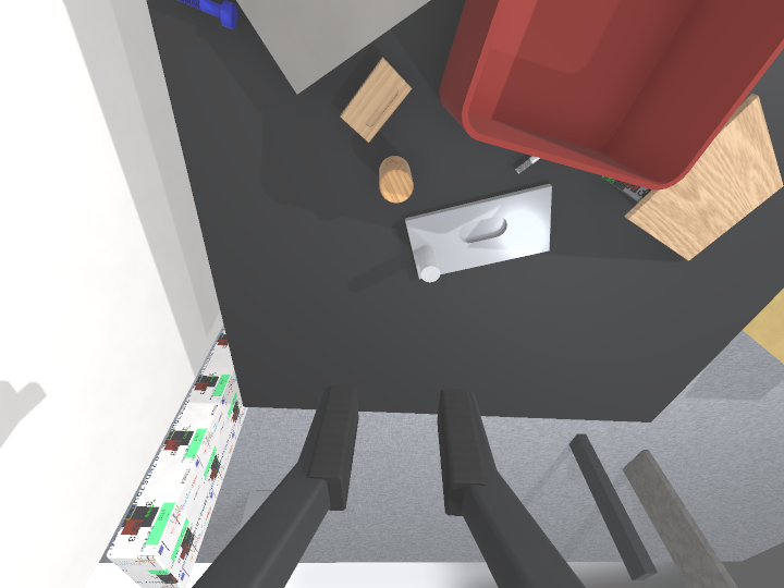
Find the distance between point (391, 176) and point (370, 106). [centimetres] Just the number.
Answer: 7
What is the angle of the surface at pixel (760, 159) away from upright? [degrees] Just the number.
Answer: 67
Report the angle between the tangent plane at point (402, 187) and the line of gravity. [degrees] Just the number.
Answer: 90
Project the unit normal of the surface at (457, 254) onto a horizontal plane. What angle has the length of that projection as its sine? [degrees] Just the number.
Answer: 0
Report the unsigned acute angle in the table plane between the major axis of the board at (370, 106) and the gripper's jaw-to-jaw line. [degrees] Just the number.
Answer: 48
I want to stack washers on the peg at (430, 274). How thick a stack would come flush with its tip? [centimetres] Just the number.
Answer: 5
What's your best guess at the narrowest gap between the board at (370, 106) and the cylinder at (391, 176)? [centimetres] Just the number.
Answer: 3
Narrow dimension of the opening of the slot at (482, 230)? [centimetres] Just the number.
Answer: 3
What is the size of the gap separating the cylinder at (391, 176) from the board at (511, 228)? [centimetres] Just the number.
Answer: 4
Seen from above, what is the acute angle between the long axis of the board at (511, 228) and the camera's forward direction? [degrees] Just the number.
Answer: 79
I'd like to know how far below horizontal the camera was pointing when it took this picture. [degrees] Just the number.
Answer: 53
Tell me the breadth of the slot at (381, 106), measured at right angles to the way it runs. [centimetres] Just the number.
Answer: 1
